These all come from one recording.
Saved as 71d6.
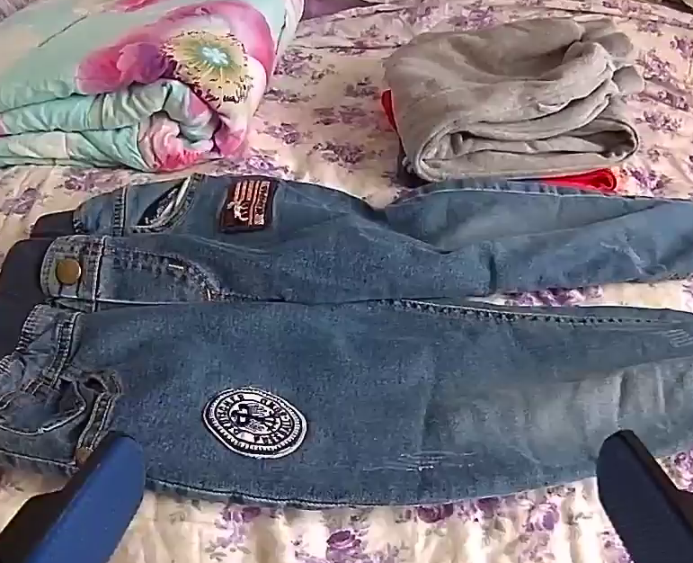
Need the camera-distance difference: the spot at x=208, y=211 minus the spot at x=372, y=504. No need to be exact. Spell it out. fourteen centimetres
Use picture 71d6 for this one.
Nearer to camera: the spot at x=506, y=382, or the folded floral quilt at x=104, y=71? the spot at x=506, y=382
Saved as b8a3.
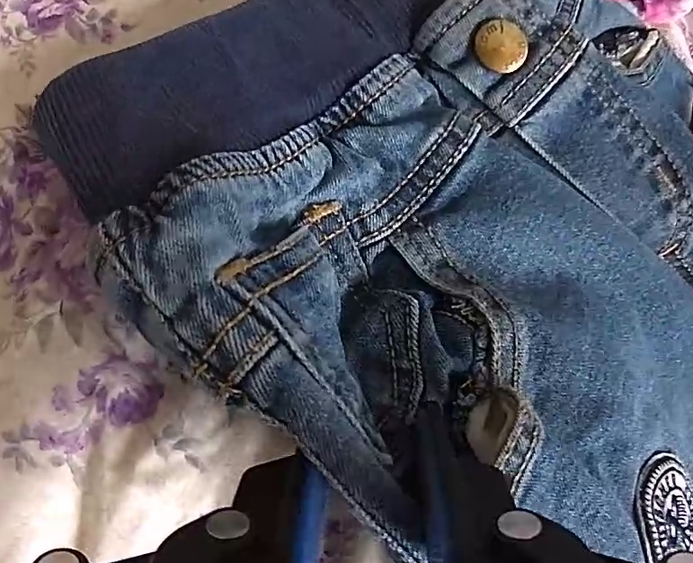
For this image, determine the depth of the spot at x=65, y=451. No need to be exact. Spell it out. eleven centimetres
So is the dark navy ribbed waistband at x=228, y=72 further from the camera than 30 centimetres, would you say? no
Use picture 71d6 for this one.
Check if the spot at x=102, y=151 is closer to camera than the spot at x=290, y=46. yes
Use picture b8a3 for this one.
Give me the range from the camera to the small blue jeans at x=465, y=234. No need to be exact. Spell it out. fourteen centimetres
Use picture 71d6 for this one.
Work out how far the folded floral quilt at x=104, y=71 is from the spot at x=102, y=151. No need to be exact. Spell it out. eight centimetres
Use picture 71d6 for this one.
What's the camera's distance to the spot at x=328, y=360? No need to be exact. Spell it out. thirty-three centimetres
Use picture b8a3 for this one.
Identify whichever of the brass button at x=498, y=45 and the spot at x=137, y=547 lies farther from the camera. the brass button at x=498, y=45
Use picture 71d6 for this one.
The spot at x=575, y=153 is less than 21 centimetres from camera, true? no
